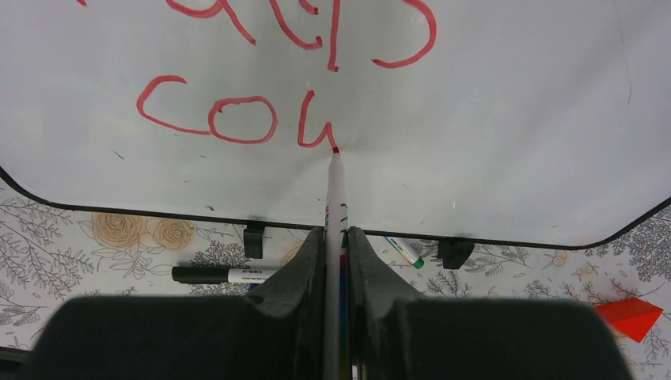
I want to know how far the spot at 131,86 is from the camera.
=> Maybe 0.155 m.
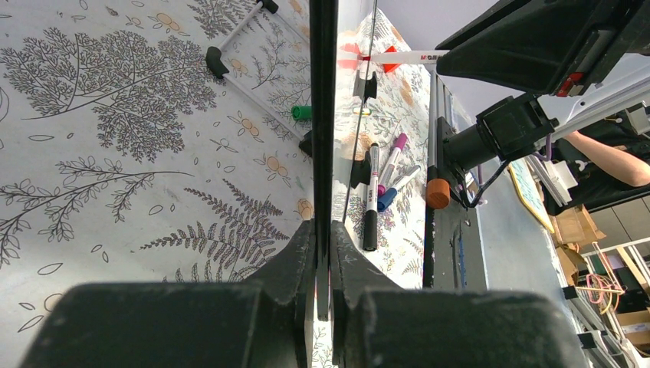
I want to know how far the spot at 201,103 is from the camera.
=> Maybe 0.229 m.
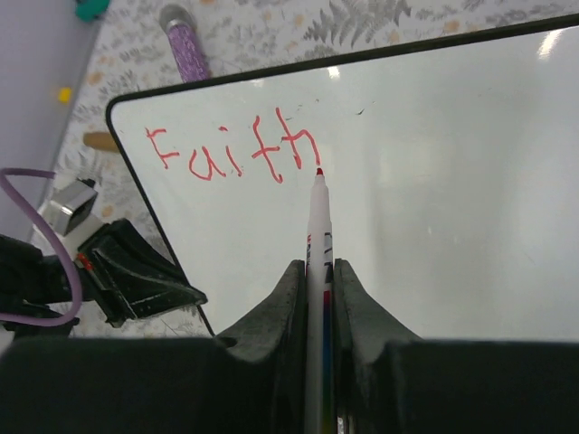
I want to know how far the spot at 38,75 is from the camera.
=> Maybe 0.777 m.
